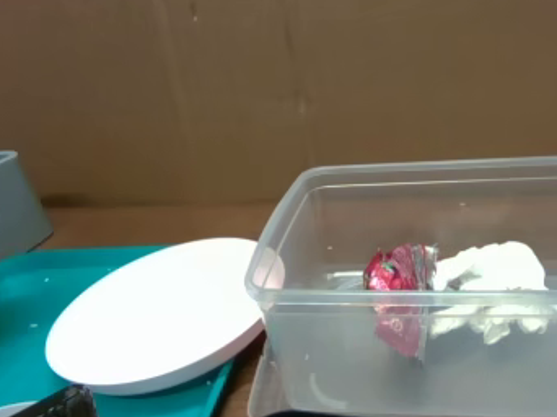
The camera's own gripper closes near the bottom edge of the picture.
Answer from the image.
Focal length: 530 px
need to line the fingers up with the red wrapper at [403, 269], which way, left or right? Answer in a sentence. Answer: Measured against the claw, the red wrapper at [403, 269] lies right.
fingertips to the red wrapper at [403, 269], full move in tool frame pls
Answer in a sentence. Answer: Go 39 mm to the right, 131 mm down and 281 mm forward.
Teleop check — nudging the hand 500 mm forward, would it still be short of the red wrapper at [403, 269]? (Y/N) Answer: N
